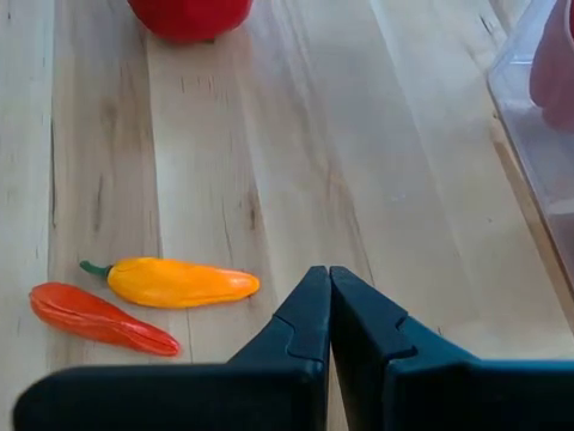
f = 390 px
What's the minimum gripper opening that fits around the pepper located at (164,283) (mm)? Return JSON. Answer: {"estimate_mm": 18}
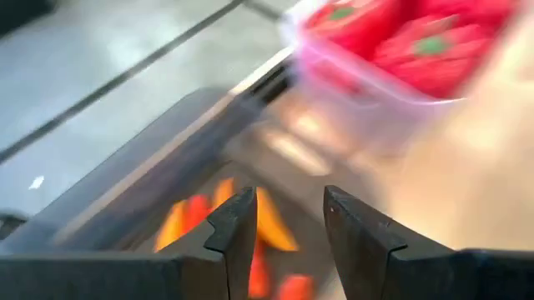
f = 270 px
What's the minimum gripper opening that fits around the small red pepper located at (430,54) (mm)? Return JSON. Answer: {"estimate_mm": 55}
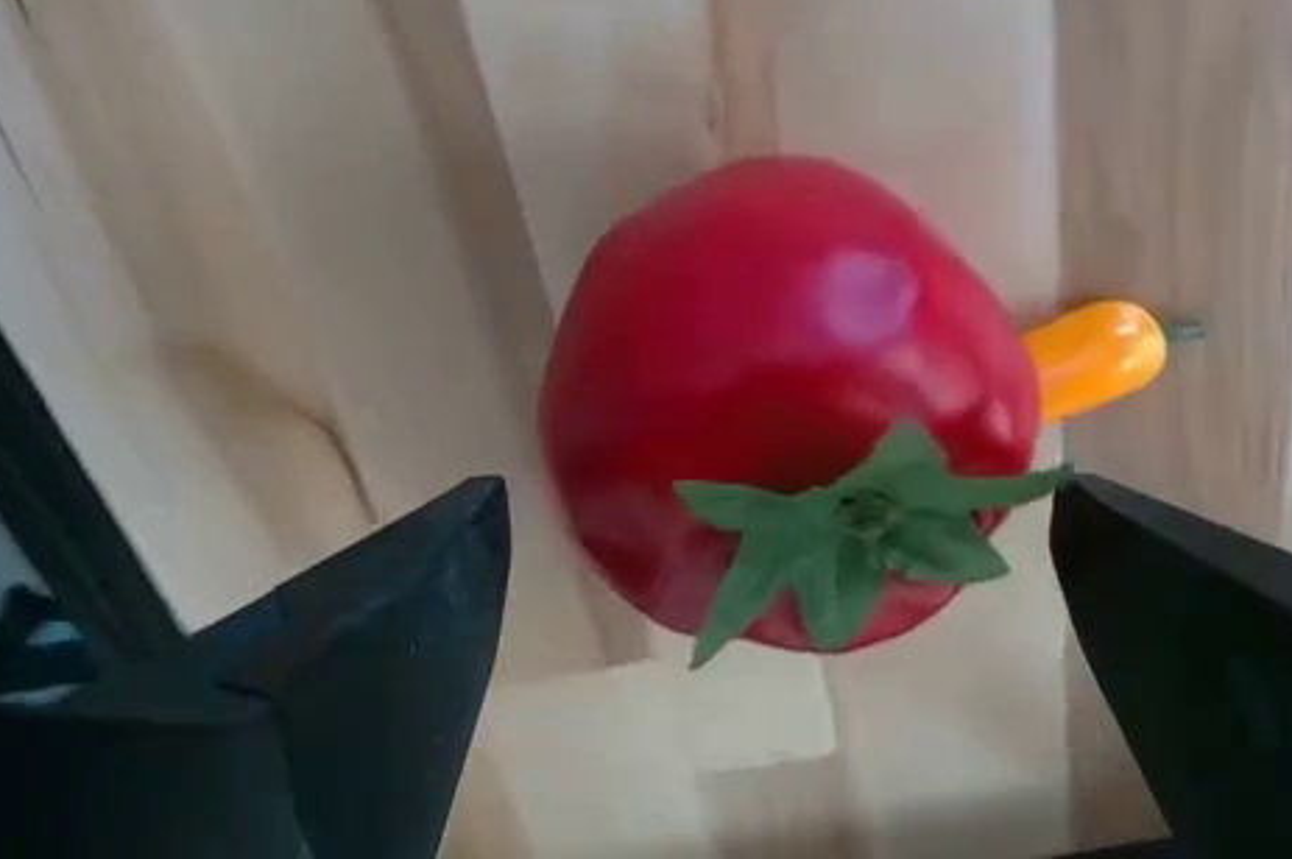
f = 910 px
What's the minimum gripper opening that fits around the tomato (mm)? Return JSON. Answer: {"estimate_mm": 60}
